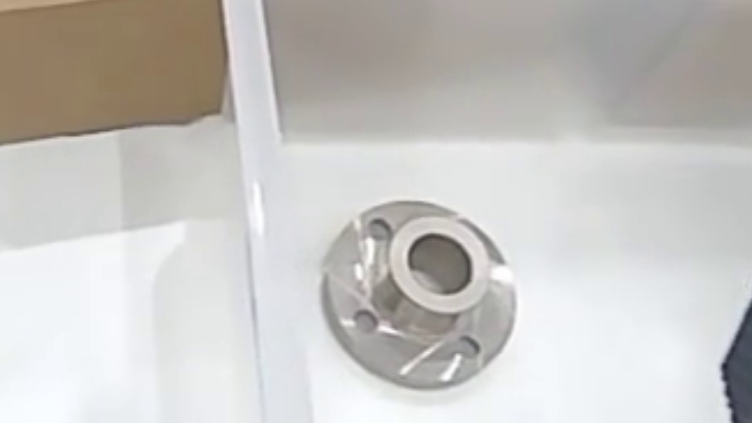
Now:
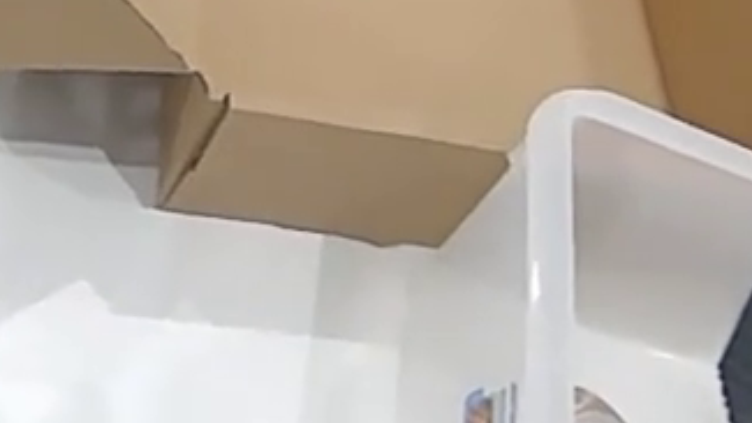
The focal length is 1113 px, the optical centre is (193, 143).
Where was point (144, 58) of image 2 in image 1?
out of view
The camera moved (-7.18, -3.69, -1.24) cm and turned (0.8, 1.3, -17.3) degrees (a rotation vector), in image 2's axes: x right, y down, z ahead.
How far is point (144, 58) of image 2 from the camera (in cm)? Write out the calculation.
In image 1: out of view, so can't triangulate
Depth ≈ 28.2 cm
